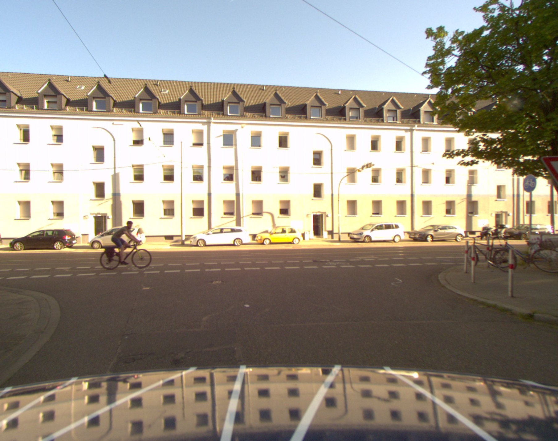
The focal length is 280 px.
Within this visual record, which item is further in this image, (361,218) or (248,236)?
(361,218)

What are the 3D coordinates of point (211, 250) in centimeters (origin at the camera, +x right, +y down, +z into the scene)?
(-452, 197, 1805)

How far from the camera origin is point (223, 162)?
2426 centimetres

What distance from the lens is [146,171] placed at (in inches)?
890

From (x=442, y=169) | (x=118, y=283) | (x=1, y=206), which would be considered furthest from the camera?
(x=442, y=169)

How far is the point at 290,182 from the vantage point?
85.4ft

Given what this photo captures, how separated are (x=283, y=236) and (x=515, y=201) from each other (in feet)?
83.4

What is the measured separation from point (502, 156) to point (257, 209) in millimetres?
17409

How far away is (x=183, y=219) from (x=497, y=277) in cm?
1880

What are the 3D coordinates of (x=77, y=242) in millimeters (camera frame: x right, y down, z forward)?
(-15110, 1590, 19119)

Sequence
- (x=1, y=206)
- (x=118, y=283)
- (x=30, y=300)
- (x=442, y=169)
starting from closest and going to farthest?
(x=30, y=300), (x=118, y=283), (x=1, y=206), (x=442, y=169)

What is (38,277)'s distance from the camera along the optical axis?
27.6 feet

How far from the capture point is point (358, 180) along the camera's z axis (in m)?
27.5

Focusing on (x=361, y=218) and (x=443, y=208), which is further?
(x=443, y=208)

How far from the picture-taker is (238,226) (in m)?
24.5

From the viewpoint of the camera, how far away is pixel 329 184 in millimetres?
26797

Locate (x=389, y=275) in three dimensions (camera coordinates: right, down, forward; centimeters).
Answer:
(351, 178, 966)

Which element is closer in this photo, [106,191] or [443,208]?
[106,191]

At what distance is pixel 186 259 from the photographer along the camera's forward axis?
12.9 m

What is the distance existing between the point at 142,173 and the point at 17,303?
62.9 ft

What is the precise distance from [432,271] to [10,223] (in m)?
28.5

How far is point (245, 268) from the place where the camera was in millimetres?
10355

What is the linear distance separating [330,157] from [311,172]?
7.45 feet
